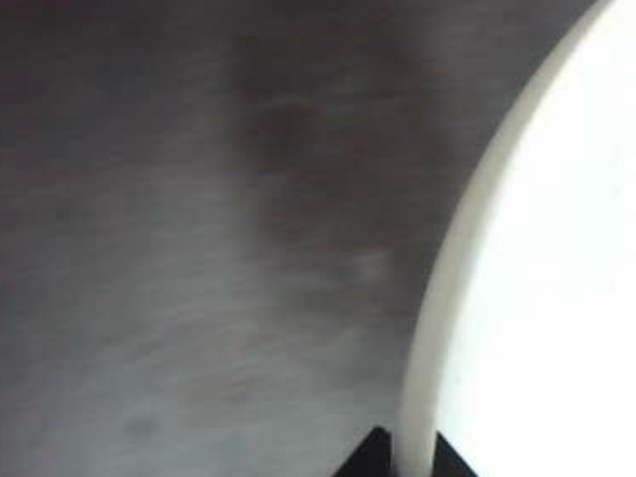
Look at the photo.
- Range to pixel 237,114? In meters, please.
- Around 0.24 m.
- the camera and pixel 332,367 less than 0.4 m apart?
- Yes.
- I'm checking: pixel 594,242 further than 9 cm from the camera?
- Yes.
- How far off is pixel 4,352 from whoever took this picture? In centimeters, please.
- Around 22 cm.
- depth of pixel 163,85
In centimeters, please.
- Around 23 cm.
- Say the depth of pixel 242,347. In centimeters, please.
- Around 24 cm.
